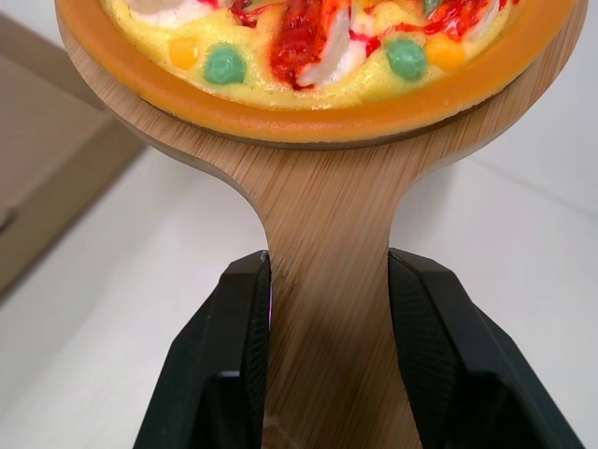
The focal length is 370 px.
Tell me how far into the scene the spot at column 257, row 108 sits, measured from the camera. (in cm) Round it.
10 centimeters from the camera.
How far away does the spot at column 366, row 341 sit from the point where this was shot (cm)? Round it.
I'd say 9 centimeters.
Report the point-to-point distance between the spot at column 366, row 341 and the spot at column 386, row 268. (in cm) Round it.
Best guess: 2 centimeters.
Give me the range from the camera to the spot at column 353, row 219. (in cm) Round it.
Depth: 10 centimeters.
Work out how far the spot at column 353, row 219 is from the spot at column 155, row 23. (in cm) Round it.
It's about 8 centimeters.
